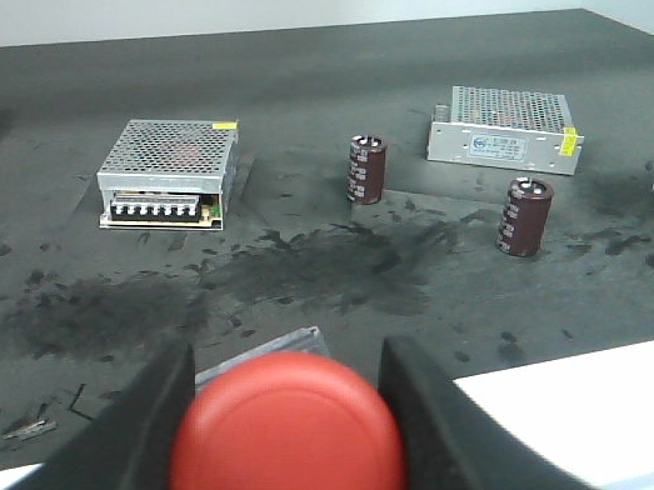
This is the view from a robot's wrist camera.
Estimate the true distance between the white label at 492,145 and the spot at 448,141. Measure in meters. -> 0.039 m or so.
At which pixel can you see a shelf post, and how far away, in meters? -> The camera can't see the shelf post from here.
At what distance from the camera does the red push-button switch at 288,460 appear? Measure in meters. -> 0.091 m, roughly.
